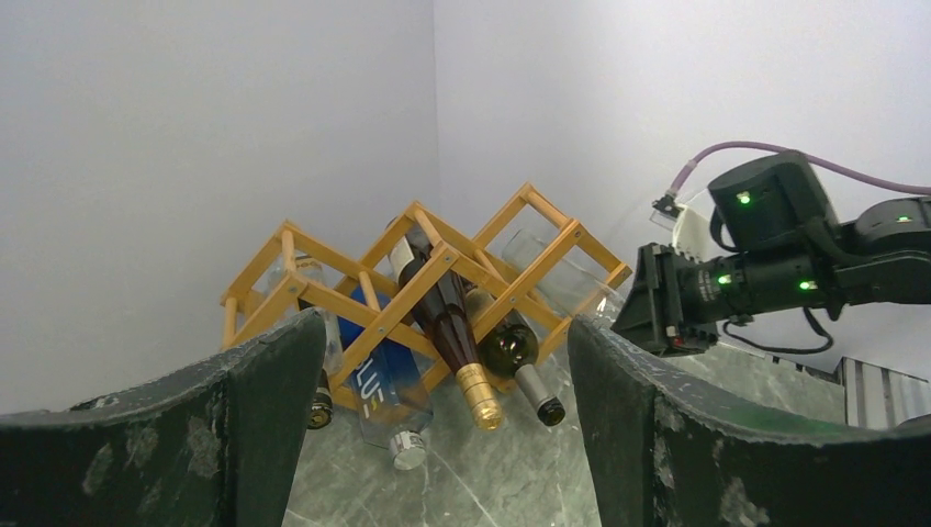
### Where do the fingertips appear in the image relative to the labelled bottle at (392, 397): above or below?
Above

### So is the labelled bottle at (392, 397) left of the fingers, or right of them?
Left

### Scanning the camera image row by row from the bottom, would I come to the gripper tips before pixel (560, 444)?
No

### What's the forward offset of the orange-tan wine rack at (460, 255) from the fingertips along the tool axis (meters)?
0.245 meters

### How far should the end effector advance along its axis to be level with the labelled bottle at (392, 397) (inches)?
4.8 inches

